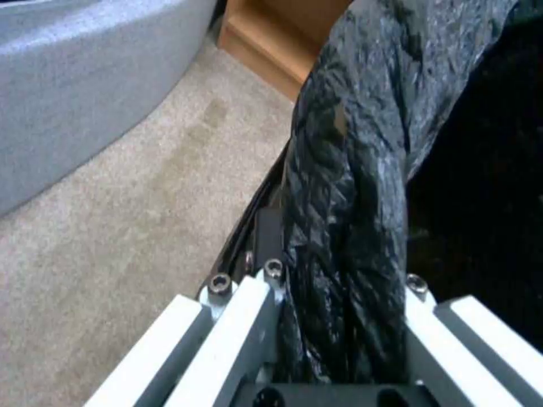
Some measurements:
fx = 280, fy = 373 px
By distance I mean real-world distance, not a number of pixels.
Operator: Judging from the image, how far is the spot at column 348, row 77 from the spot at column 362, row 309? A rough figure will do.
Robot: 0.05m
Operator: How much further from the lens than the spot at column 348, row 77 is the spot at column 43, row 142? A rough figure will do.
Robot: 0.26m
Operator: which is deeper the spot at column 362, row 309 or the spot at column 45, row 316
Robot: the spot at column 45, row 316
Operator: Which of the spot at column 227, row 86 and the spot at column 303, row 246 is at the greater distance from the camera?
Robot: the spot at column 227, row 86
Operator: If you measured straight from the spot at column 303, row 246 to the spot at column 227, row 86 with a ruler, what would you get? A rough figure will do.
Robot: 0.71m
